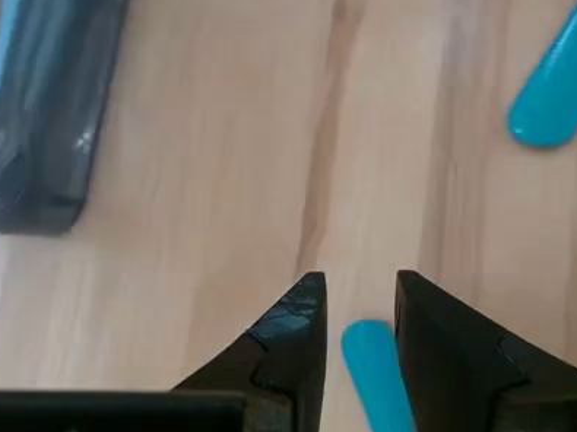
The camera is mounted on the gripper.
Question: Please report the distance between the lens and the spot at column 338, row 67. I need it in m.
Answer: 0.192

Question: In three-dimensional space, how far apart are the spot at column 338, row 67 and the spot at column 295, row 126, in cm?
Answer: 2.9

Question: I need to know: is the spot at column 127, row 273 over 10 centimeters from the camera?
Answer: Yes.

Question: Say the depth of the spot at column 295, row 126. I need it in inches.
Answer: 7.8

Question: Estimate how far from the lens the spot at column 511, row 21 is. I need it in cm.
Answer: 16.2

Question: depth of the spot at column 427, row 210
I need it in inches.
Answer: 6.5

